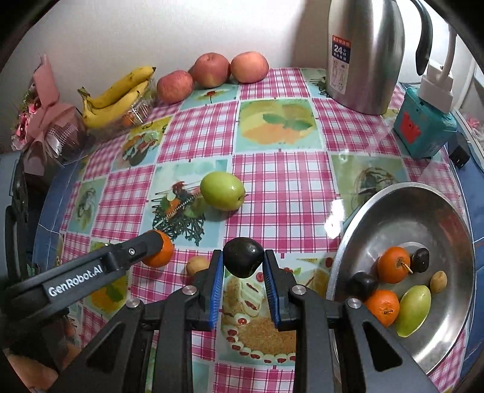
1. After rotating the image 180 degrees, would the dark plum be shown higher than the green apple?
yes
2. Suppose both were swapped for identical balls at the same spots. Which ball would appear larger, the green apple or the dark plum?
the dark plum
